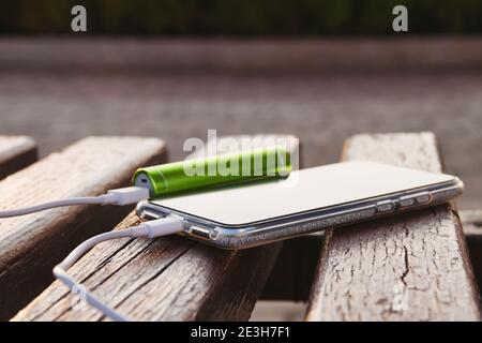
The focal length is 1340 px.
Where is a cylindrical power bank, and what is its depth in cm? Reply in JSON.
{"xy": [214, 170], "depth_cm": 69.6}
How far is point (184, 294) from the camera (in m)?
0.57
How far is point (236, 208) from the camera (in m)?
0.65
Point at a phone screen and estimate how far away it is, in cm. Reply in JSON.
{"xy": [301, 192], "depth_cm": 68.2}
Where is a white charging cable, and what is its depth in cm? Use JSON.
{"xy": [91, 242], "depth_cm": 60.7}
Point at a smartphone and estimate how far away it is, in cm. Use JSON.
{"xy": [301, 204], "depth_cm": 65.5}
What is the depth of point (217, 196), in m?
0.67
